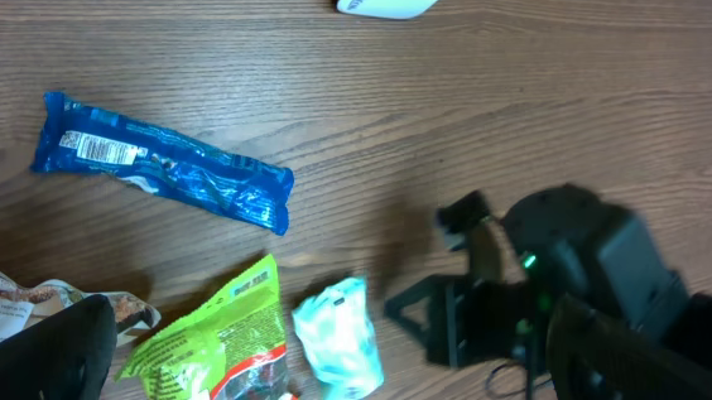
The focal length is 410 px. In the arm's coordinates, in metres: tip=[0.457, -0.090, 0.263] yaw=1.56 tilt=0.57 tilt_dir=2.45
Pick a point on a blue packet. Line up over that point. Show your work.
Blue packet: at (97, 141)
Spot straight below the gripper: (205, 207)
Error right in the picture ≈ -0.075 m
Error up in the picture ≈ 0.049 m
Picture right, in the arm's axes = (cos(yaw), sin(yaw)) = (cos(1.56), sin(1.56)) = (0.011, 1.000)
Picture up, in the arm's axes = (-sin(yaw), cos(yaw)) = (-1.000, 0.011)
Move = error right × picture right + error up × picture up = -0.075 × (0.011, 1.000) + 0.049 × (-1.000, 0.011) = (-0.050, -0.074) m
Goal = tip + move = (0.457, -0.090) + (-0.050, -0.074) = (0.407, -0.164) m
Distance to move = √((-0.050)² + (-0.074)²) = 0.089 m
Lined up before the move (within 0.02 m)? 0.089 ≥ 0.02, so no
